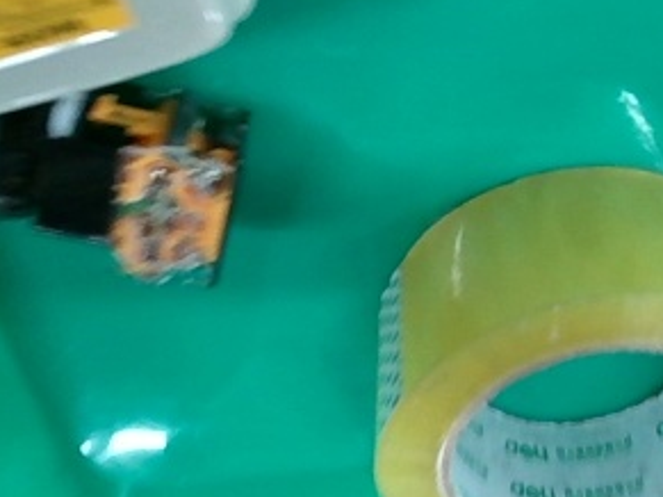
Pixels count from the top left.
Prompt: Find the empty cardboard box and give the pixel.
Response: No empty cardboard box in view

Prompt: What's the distance from my viewpoint to pixel (215, 418)?
Response: Roughly 0.270 meters

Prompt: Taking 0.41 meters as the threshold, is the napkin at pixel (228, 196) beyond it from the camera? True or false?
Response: Not in view

Prompt: In this picture, how far from the camera is the small black-and-orange component at pixel (112, 183)?
Response: Roughly 0.191 meters

Prompt: How much distance separates the camera from pixel (459, 427)?
Response: Roughly 0.204 meters

